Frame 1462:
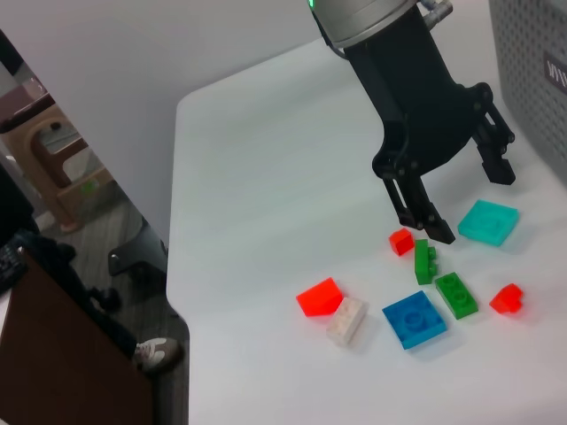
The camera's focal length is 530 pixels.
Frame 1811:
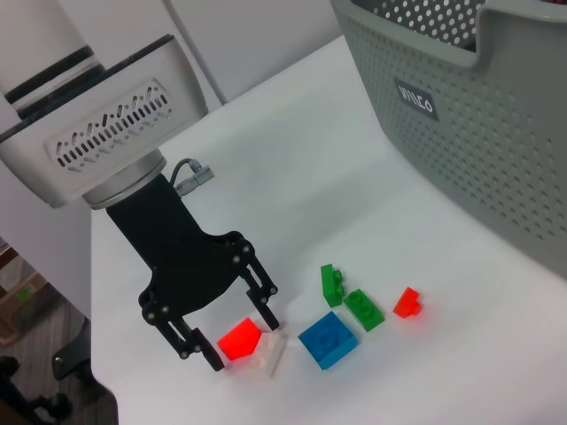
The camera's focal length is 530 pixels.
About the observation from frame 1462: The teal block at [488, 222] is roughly 0.035 m across.
